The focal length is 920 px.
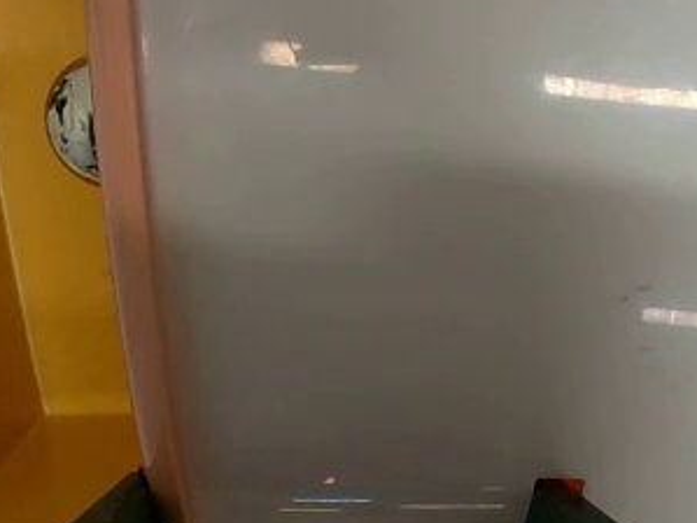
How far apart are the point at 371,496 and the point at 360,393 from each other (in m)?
0.018

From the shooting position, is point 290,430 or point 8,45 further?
point 8,45

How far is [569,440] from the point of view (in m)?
0.126

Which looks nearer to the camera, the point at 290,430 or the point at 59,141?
the point at 290,430

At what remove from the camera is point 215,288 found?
0.116 meters

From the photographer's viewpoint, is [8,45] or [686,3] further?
[8,45]

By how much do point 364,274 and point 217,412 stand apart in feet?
0.092

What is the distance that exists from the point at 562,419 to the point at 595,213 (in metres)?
0.030

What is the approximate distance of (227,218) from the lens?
11.3cm

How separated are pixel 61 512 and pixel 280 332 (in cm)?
14.2

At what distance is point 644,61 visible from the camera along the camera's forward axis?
0.108 m

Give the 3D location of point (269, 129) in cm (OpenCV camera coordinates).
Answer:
(-0.9, -1.5, 10.9)

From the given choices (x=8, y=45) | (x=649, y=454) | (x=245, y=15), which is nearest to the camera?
(x=245, y=15)

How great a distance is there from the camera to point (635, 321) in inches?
4.67

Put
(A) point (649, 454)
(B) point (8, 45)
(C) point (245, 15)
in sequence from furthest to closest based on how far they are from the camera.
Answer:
(B) point (8, 45) → (A) point (649, 454) → (C) point (245, 15)

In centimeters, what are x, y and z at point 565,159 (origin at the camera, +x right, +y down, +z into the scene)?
(2.6, -1.2, 11.1)

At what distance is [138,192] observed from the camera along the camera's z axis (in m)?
0.111

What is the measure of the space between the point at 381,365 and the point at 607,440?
0.034m

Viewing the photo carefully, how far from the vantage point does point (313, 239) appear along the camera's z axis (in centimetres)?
11.4

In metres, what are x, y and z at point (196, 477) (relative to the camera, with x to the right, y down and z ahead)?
(-0.021, 0.030, 0.127)

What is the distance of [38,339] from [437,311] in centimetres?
19.6

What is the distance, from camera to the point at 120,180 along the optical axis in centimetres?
11.1

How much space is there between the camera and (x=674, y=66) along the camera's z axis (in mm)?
108
